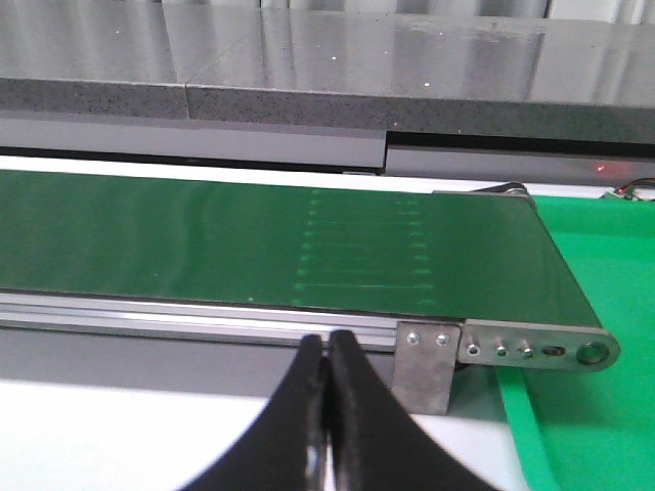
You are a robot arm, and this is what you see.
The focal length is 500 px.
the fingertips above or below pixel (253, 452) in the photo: above
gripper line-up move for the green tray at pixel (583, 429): right by 14.6cm; down by 13.8cm
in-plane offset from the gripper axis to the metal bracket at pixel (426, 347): right by 5.2cm; down by 8.4cm
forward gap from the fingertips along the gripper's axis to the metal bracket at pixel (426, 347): 13.9cm
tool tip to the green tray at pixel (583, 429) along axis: 13.8cm
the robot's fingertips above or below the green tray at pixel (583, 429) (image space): above
